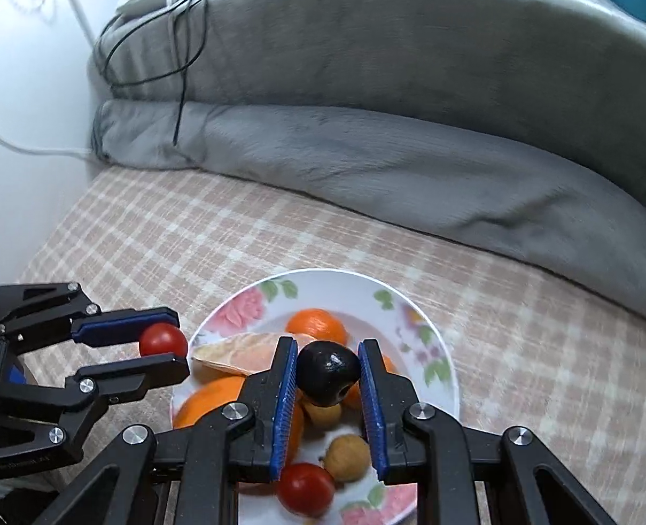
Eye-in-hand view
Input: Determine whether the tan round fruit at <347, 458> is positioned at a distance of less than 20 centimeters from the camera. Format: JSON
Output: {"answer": true}
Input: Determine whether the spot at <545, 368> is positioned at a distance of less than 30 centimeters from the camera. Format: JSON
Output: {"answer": true}
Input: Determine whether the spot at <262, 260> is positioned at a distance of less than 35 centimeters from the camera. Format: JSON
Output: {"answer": true}
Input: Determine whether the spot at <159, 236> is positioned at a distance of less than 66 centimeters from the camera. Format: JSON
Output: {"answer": true}
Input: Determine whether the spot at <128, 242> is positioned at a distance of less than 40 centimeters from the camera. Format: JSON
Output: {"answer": true}
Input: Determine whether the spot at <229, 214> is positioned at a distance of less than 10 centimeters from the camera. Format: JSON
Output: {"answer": false}
